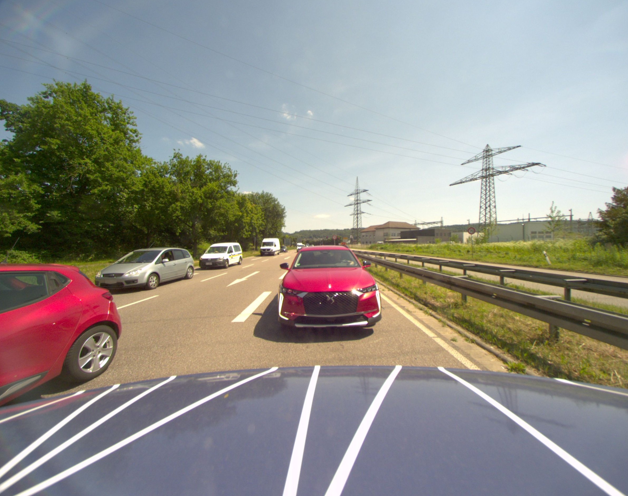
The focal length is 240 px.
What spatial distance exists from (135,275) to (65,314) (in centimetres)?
679

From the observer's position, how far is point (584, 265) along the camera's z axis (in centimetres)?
1462

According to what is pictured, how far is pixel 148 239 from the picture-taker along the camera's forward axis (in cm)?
2975

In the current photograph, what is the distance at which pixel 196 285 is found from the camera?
34.8 feet

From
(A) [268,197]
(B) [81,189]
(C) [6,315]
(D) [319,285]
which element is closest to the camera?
(C) [6,315]

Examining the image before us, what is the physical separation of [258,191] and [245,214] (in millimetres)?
21813

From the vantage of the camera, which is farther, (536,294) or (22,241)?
(22,241)

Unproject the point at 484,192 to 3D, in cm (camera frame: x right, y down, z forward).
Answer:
(3871, -1248, 5389)

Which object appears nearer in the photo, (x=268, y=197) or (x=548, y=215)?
(x=548, y=215)

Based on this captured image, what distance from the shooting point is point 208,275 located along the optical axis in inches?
553

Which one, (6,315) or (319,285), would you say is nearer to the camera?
(6,315)

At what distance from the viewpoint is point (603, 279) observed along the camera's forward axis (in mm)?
11847

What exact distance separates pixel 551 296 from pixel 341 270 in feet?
20.4

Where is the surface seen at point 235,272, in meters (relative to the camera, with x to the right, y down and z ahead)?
(-4.87, 1.52, 15.08)

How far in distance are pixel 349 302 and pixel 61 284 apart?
365cm

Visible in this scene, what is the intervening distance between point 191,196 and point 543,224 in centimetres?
4308

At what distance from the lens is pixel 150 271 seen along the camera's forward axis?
29.7ft

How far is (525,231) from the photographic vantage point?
106 ft

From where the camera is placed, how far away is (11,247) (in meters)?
17.8

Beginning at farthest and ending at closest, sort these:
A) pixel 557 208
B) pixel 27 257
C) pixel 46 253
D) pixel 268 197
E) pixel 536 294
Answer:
pixel 268 197, pixel 557 208, pixel 46 253, pixel 27 257, pixel 536 294

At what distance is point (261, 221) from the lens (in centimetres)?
4557

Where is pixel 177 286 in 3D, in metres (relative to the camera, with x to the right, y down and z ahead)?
(-5.93, 1.65, 10.54)

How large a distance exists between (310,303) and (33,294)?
3.10m
